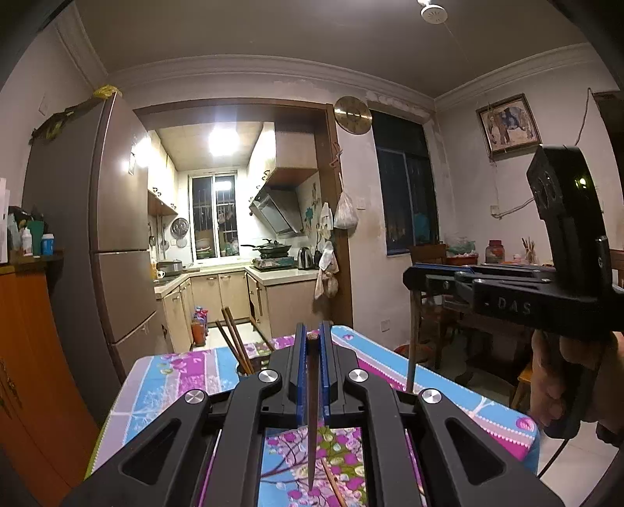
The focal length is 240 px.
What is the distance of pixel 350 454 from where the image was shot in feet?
0.97

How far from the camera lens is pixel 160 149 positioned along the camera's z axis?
202.1 cm

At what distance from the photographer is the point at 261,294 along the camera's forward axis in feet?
6.54

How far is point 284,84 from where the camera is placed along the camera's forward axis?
4.780 feet

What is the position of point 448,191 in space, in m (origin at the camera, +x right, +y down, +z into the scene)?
(1.445, -0.784, 2.142)

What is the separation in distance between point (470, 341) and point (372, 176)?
5.178 feet

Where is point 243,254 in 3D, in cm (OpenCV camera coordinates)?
(-103.9, -17.1, 362.9)

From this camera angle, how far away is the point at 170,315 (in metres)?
1.67

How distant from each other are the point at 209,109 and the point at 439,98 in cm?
228.1

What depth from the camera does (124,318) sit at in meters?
0.75

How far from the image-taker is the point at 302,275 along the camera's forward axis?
6.228 ft

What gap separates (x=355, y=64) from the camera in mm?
1469

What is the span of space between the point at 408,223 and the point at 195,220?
3.00 meters

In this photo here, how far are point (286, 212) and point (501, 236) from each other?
7.036 feet

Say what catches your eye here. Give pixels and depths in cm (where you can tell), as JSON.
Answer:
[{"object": "dark chopstick", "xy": [312, 421]}, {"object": "floral table", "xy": [163, 374], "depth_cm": 53.7}, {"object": "holder", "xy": [249, 369]}]

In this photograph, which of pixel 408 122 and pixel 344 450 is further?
pixel 408 122

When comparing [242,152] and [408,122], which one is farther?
[242,152]

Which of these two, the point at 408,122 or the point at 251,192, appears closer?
the point at 408,122
